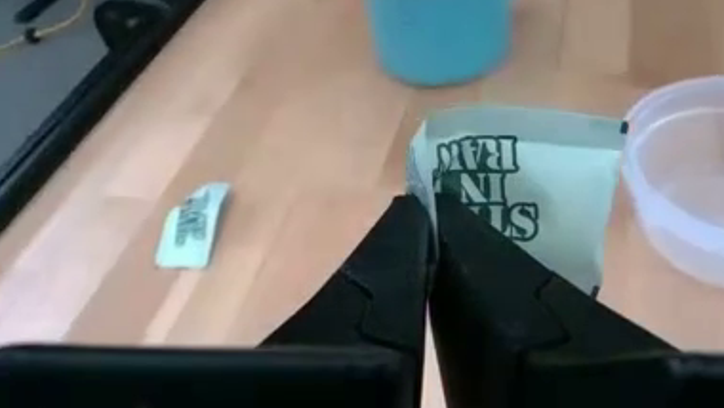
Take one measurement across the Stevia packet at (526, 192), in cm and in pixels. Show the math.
Actual size ≈ 3.6 cm
Edges: (409, 173), (610, 207)
Apparent size = sqrt((610 - 409)^2 + (207 - 173)^2) = 204 px
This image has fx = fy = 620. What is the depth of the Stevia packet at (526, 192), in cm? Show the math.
Distance from the camera = focal length * actual size / apparent size = 620 * 3.6 / 204 = 10.9 cm
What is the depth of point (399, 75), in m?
0.442
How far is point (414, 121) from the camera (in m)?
0.414
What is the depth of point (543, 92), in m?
0.408
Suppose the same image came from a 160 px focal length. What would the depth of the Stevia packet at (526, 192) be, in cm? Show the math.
Distance from the camera = focal length * actual size / apparent size = 160 * 3.6 / 204 = 2.8 cm
